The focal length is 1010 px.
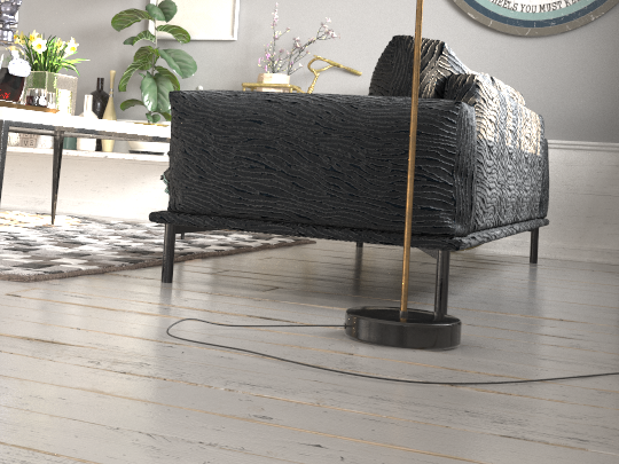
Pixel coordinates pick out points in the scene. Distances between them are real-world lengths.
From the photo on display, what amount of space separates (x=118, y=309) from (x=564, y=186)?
3.33 meters

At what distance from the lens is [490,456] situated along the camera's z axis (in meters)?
1.45

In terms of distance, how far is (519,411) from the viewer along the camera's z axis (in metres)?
1.74

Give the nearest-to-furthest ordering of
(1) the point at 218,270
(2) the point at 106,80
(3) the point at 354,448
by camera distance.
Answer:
1. (3) the point at 354,448
2. (1) the point at 218,270
3. (2) the point at 106,80

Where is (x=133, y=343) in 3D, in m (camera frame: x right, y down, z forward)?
(-0.35, 0.22, 2.06)

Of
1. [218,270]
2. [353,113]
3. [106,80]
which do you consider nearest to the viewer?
[353,113]

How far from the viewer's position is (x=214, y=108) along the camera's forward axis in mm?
2920

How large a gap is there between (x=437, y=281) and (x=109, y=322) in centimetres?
96

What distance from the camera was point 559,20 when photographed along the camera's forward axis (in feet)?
17.1

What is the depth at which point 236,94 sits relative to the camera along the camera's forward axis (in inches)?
117

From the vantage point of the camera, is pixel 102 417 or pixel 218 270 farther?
pixel 218 270

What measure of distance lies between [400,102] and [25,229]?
87.8 inches

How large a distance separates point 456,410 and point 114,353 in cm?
65

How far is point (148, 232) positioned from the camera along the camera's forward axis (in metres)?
4.80

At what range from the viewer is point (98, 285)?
2881 millimetres

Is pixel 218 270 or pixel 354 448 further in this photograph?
pixel 218 270

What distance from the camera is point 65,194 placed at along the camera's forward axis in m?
6.24

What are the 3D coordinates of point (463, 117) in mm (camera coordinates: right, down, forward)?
(414, -311, 2774)

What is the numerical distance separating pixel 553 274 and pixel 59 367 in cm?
297

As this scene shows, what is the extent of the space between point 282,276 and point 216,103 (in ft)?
2.62

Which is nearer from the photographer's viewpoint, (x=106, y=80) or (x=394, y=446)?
(x=394, y=446)

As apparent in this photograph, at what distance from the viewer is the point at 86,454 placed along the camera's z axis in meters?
1.28

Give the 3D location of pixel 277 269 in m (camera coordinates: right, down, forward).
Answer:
(-0.12, 0.13, 3.72)
